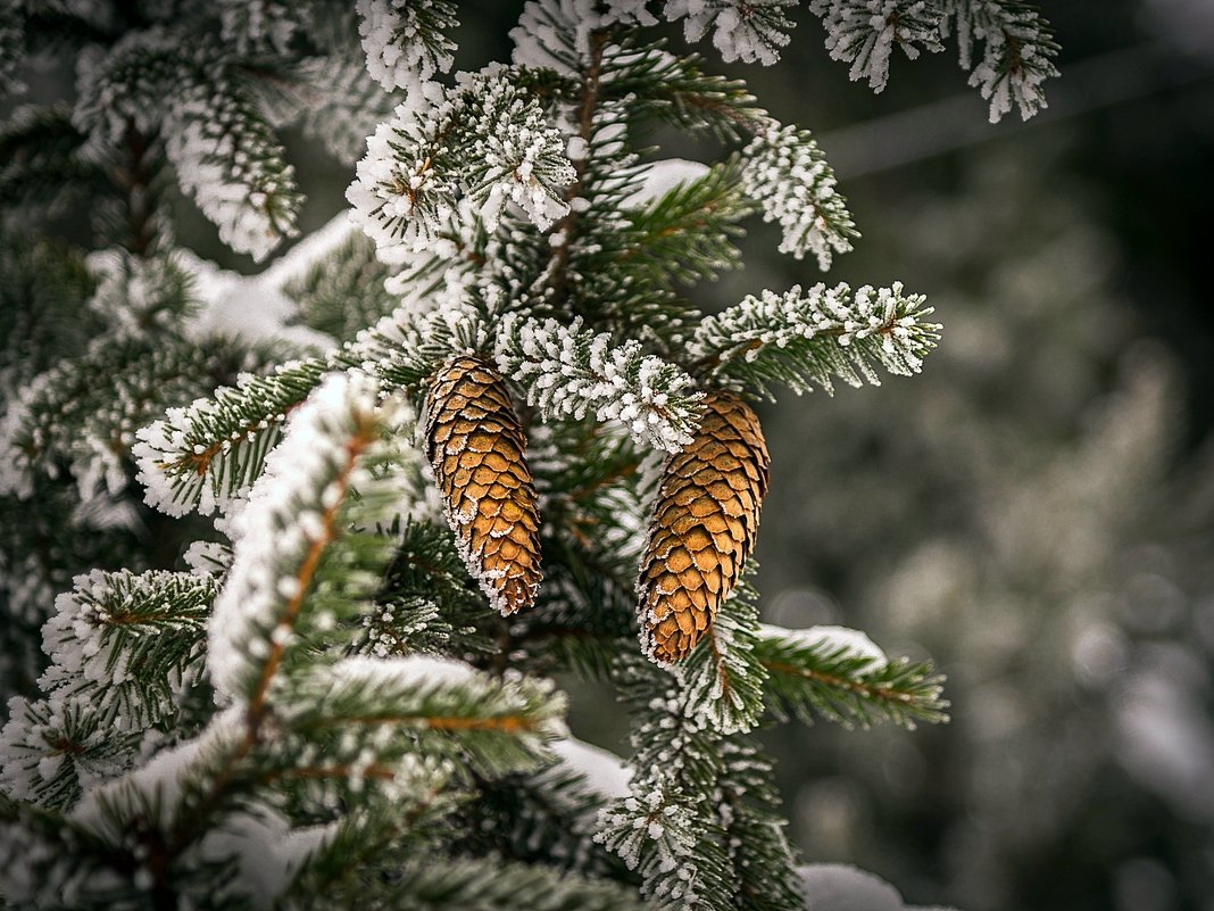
The Euclidean distance from the pine tree branch at <815, 337> to the spot at <313, 584> measures 18 centimetres.
In the real scene, the spot at <472, 105> and the spot at <406, 364> are separated by 9 centimetres, point to point.
Checking the pine tree branch at <815, 337> against the spot at <313, 584>, the farther from the camera turns out to be the pine tree branch at <815, 337>.
The spot at <302, 706> lies at roughly 30 centimetres from the camera.
Looking through the camera, the spot at <472, 105> is about 37 centimetres away.
From where the picture was taken, the spot at <406, 364> is about 39 centimetres away.
